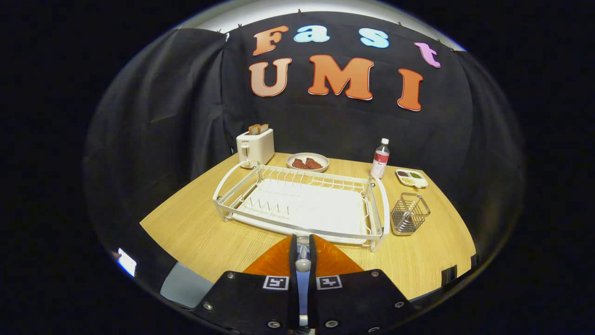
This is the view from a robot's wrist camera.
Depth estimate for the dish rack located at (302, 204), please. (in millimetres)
~415mm
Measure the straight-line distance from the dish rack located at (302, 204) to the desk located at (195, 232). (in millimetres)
~300mm
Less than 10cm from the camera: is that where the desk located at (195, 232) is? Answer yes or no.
No
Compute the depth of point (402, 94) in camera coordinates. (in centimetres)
~56.3cm
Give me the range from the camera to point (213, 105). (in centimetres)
~74.6cm
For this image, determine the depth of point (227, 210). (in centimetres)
~29.9cm
